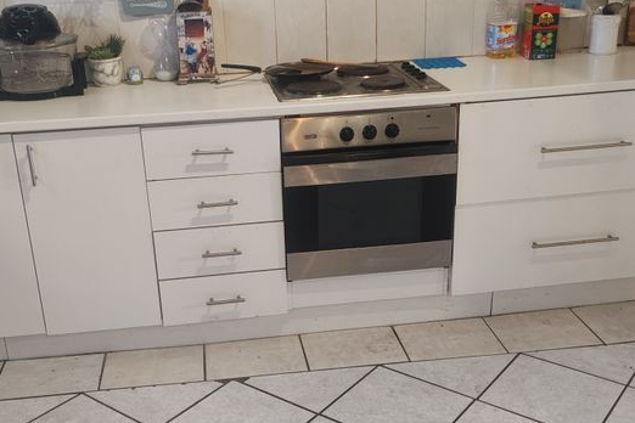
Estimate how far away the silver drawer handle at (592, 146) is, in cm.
261.6
